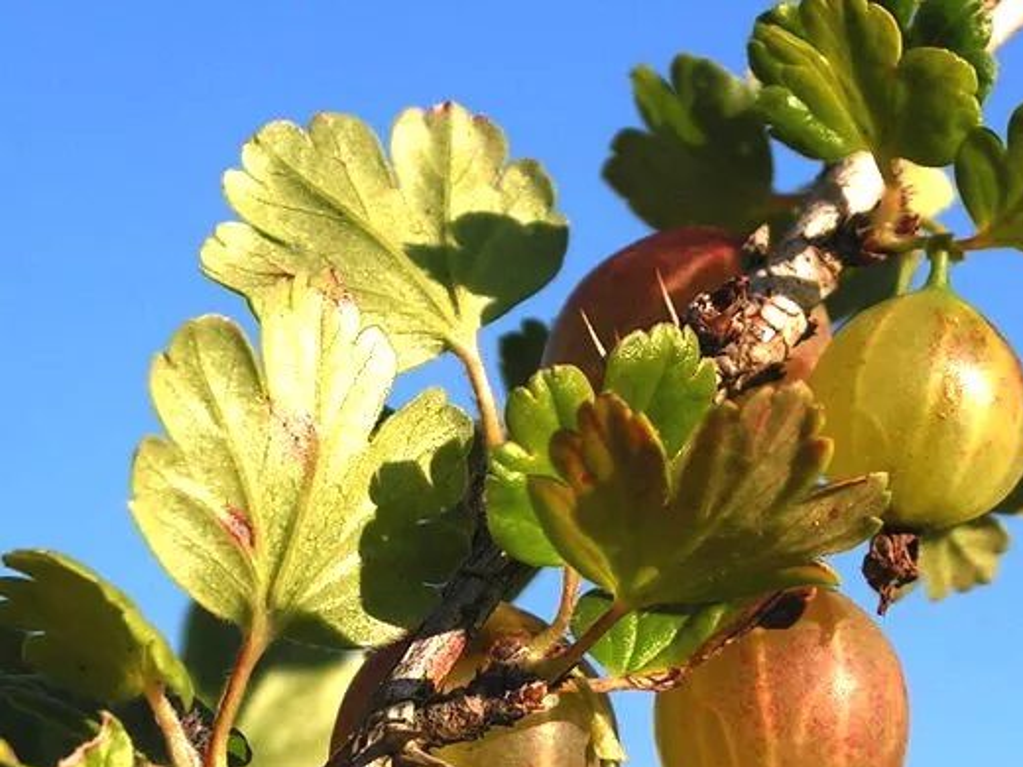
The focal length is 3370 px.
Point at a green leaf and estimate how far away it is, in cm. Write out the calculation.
Pixel: (301, 474)
Endpoints: (199, 321), (404, 628)
Size in the image = sqrt((404 - 199)^2 + (628 - 321)^2) = 369 px
Physical size: about 2.5 cm
Depth = focal length * physical size / size in the image = 3370 * 2.5 / 369 = 22.8 cm
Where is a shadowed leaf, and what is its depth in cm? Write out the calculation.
Pixel: (703, 504)
Endpoints: (538, 504), (884, 500)
Size in the image = sqrt((884 - 538)^2 + (504 - 500)^2) = 346 px
Physical size: about 2.2 cm
Depth = focal length * physical size / size in the image = 3370 * 2.2 / 346 = 21.4 cm
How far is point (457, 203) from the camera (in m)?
0.260
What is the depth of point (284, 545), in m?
0.230
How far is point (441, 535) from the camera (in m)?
0.230
